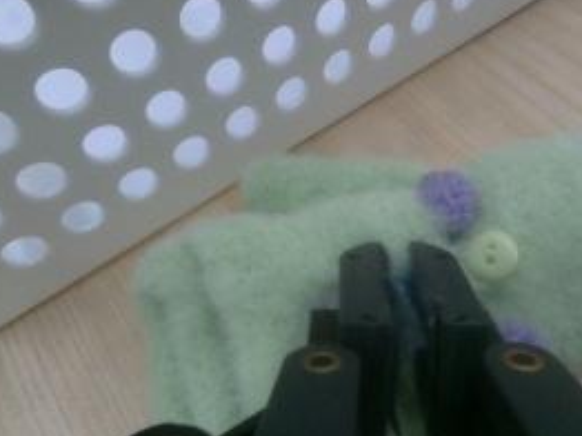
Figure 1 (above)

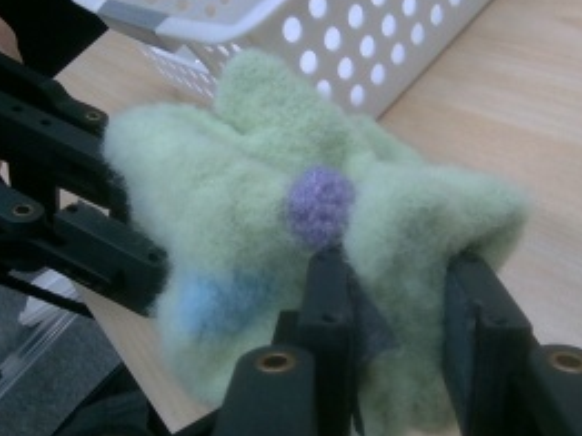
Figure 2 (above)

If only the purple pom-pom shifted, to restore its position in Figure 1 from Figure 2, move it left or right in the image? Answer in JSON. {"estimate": "right"}
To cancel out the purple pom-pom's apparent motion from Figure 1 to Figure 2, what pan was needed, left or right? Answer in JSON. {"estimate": "left"}
